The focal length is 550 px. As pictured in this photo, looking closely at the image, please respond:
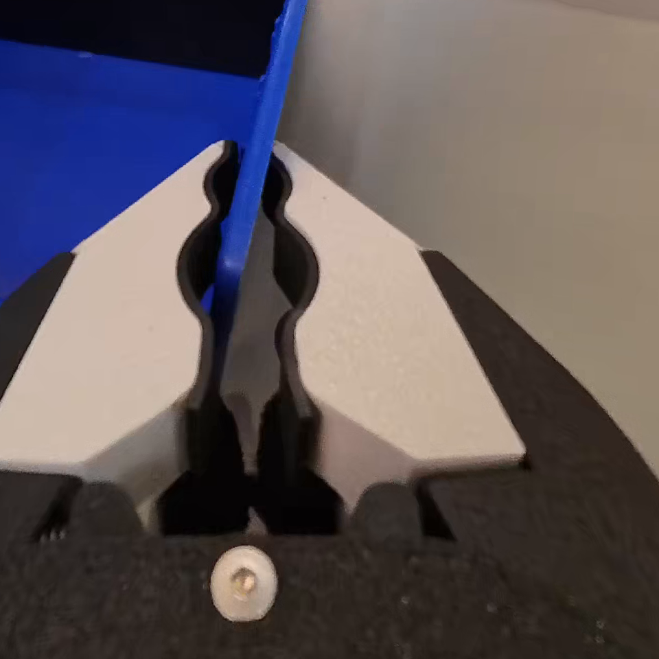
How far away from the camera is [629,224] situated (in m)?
0.235

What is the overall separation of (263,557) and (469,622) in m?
0.018

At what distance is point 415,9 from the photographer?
0.277 m

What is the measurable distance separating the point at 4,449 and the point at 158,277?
0.033 m

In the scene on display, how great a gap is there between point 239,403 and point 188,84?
0.140 m

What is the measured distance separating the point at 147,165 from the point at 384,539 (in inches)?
7.65

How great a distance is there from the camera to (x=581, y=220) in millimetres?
234

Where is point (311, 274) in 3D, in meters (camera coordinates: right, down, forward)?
(-0.003, -0.010, 0.093)

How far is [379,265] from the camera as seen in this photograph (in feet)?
0.310

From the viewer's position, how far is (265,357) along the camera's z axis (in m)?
0.201

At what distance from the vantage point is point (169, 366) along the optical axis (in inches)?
2.98

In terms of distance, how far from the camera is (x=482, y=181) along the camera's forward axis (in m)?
0.237

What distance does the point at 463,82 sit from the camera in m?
0.259

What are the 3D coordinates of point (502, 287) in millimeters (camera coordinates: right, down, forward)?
(63, -18, 219)

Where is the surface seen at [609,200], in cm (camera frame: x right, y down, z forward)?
(11.4, -5.6, 23.9)

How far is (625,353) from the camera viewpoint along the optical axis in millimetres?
214
